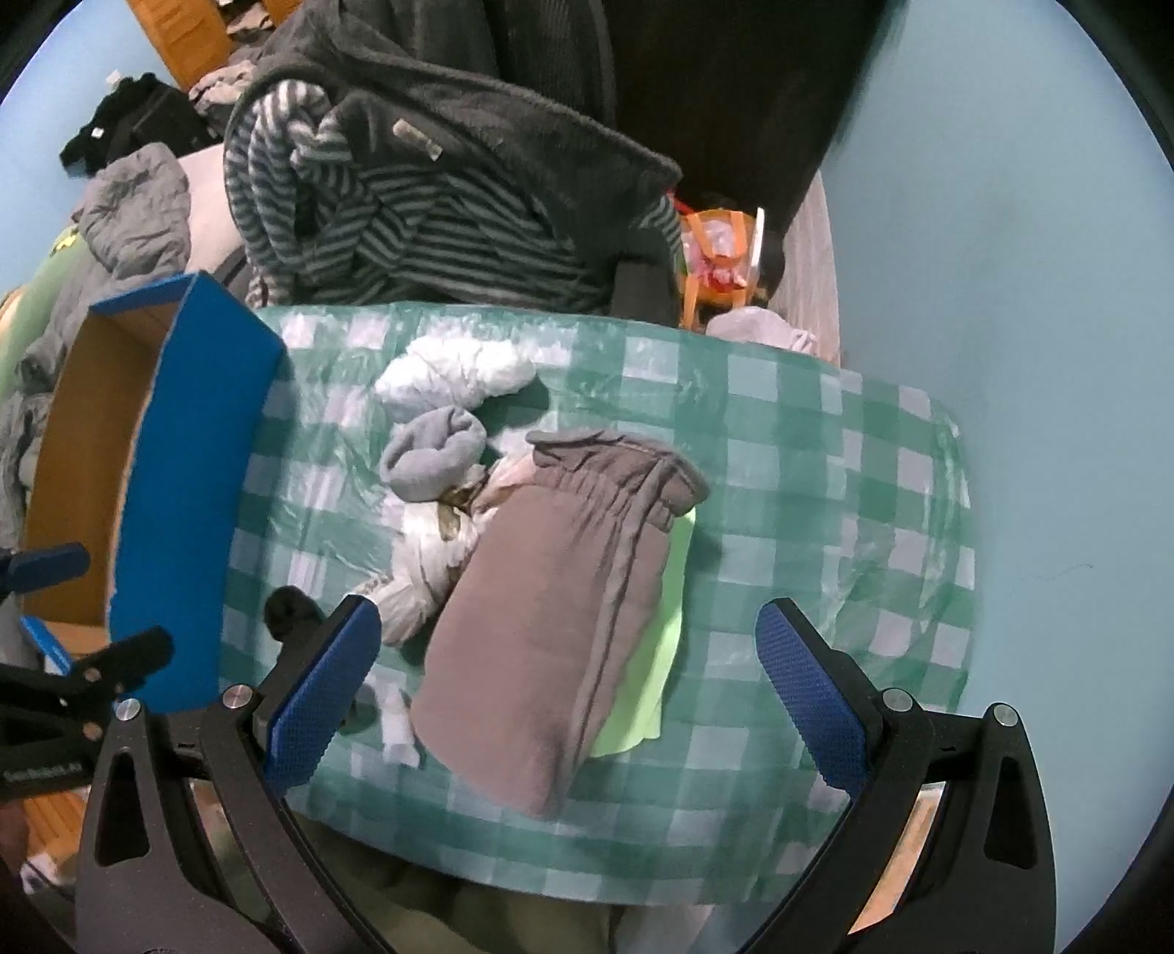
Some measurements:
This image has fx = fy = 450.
Does the white garment @ (442, 369) or the brown cloth @ (540, 627) sit farther from the camera? Answer: white garment
From this vantage point, how far off is the light green cloth @ (633, 720), in mm? Answer: 222
Width across the brown cloth @ (540, 627), please. In mm, please. Answer: 89
